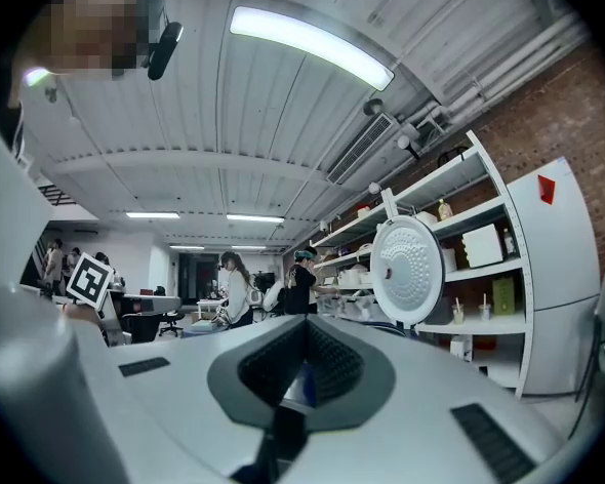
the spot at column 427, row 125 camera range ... 1.21 metres
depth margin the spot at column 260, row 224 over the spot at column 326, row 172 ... 1.87 metres
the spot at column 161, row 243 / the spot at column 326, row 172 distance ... 5.81 metres
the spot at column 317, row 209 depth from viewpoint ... 3.79 metres
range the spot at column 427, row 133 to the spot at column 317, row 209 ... 2.76 metres
